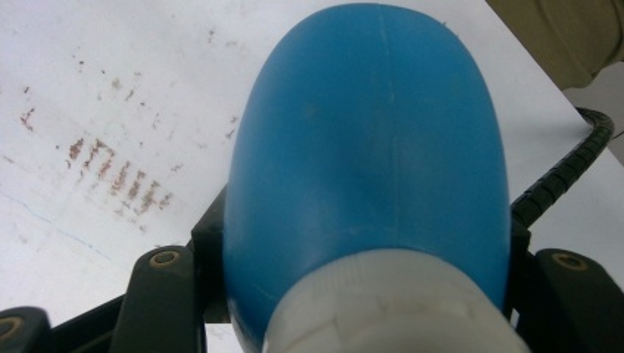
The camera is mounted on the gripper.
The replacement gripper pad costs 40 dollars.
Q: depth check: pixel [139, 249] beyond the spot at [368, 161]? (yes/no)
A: yes
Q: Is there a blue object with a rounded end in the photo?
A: Yes, there is.
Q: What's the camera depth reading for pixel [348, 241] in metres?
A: approx. 0.066 m
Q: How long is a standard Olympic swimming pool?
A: A standard Olympic swimming pool is 50 metres long.
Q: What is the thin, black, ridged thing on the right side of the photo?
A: It looks like a cable or hose with a ribbed black covering.
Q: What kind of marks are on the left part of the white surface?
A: There are reddish-brown smudges and specks, some of them forming a row of short streaks.
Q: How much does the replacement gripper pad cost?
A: The replacement gripper pad costs 40 dollars.
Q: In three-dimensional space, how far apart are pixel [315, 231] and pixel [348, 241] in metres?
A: approx. 0.007 m
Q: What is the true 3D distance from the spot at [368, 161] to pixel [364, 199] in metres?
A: approx. 0.009 m
